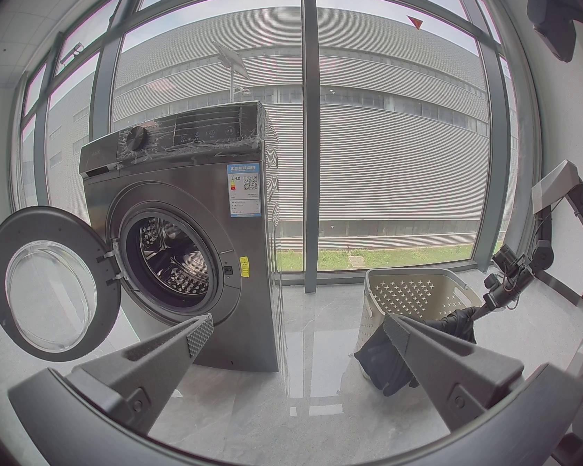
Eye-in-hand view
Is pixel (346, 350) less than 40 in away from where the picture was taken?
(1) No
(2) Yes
2

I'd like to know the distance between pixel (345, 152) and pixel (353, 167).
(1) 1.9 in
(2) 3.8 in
2

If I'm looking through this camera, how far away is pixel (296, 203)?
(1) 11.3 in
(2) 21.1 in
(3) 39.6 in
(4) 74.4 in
3

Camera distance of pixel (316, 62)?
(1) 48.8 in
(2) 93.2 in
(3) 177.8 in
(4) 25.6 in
4

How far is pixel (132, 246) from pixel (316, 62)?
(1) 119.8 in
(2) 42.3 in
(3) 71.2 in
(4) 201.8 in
2

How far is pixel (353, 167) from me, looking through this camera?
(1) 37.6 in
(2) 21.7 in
1

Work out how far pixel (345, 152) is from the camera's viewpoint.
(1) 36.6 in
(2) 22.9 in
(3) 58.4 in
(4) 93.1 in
1

